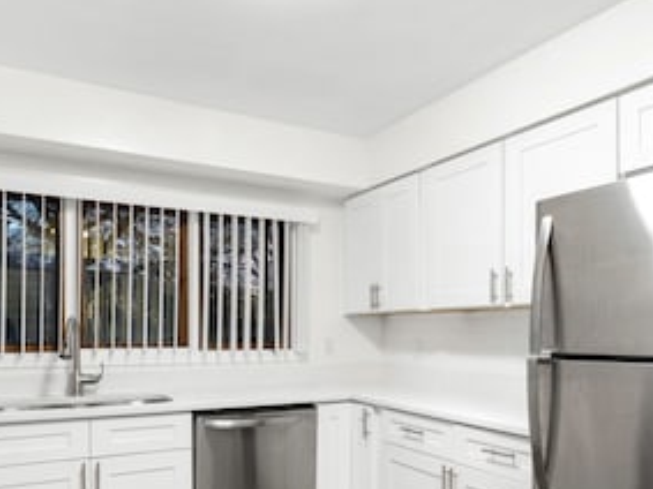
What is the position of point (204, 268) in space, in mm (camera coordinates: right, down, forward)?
(-712, 168, 3692)

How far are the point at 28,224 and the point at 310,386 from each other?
182 centimetres

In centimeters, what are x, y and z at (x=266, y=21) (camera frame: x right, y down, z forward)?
(-23, -85, 259)

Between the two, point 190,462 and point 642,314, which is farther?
point 190,462

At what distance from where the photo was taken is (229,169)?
3.52 meters

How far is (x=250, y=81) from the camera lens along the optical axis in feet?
10.3

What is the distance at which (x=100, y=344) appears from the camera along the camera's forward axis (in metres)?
3.33

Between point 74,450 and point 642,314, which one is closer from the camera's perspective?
point 642,314

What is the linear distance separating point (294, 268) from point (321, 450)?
123cm

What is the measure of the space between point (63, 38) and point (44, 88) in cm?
43

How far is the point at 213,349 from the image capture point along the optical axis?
3.66m

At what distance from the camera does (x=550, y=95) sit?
8.60ft

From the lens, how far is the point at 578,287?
1840 mm

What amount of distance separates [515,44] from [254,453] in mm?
2250

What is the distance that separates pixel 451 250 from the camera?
3138mm

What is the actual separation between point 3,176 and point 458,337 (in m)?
2.50

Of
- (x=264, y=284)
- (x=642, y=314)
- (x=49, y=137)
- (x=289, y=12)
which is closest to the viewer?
(x=642, y=314)

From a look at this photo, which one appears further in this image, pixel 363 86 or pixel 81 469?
pixel 363 86

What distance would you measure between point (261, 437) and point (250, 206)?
1.41 meters

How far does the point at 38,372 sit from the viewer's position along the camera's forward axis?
318 cm

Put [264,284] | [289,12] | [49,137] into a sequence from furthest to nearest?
[264,284] → [49,137] → [289,12]

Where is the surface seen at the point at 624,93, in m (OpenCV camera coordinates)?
(1.10, -0.54, 2.32)

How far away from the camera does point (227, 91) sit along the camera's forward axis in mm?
3262
